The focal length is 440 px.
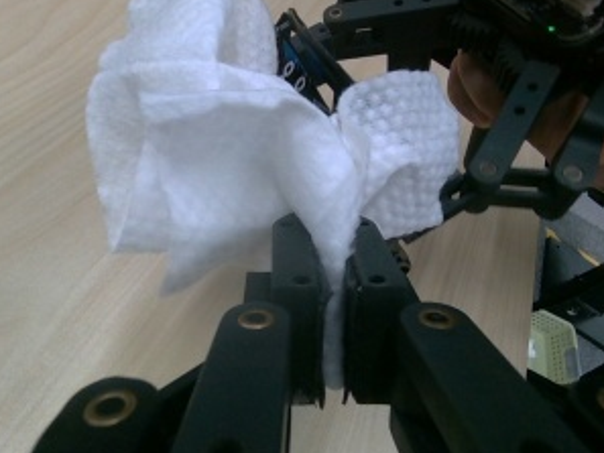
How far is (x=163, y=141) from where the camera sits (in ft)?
0.311

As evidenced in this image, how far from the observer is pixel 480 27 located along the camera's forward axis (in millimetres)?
158

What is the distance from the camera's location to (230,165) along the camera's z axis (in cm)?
9.9

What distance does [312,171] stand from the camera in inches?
3.68

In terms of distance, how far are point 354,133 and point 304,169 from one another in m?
0.017

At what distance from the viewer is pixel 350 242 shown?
0.306 feet

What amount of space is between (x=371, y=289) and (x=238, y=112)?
0.046 meters

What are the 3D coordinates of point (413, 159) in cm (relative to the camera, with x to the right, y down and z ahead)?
(2.7, -1.6, 10.7)

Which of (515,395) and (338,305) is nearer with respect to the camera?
(515,395)

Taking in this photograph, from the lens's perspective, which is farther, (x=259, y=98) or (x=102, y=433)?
(x=259, y=98)

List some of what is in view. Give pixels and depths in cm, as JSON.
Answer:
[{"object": "white wipe", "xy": [255, 131], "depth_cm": 9.5}]

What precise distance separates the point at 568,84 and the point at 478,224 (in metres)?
0.187

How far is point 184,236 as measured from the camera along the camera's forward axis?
104 millimetres

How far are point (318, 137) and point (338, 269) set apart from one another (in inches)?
1.11

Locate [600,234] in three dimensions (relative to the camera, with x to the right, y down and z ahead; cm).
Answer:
(102.9, 2.7, 156.8)

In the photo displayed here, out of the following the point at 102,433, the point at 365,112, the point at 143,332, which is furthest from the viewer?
the point at 143,332

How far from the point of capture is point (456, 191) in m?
0.138

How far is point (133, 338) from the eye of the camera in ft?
0.627
